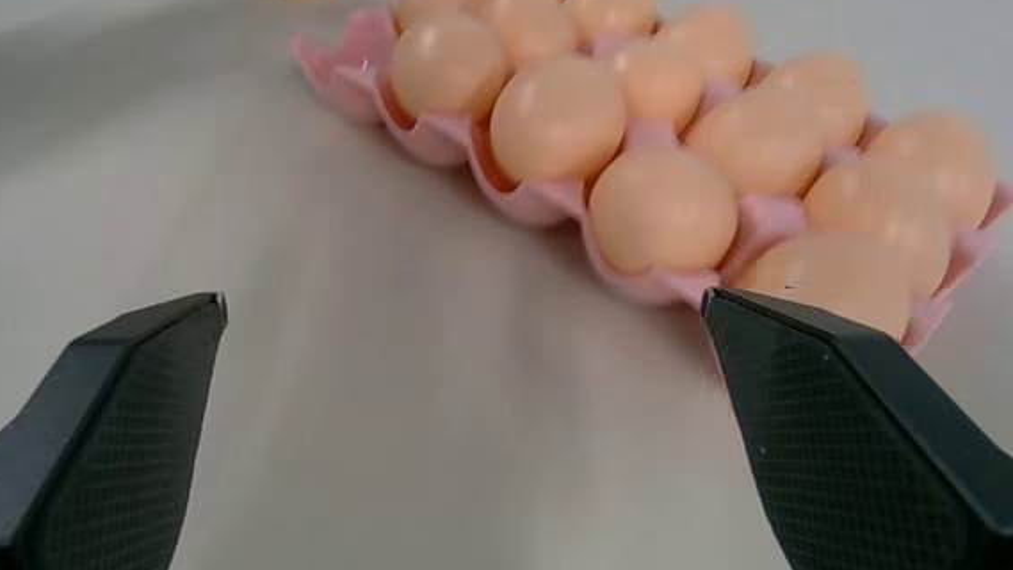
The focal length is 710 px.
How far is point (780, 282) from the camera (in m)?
0.173
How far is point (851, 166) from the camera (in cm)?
19.4
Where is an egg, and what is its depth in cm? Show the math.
Pixel: (663, 207)
Edge pixels: (590, 213), (736, 204)
Size in the image = sqrt((736 - 590)^2 + (213 - 204)^2) = 146 px
True size ≈ 4.0 cm
Depth = focal length * true size / size in the image = 710 * 4.0 / 146 = 19.5 cm
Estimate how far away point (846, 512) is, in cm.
6.9
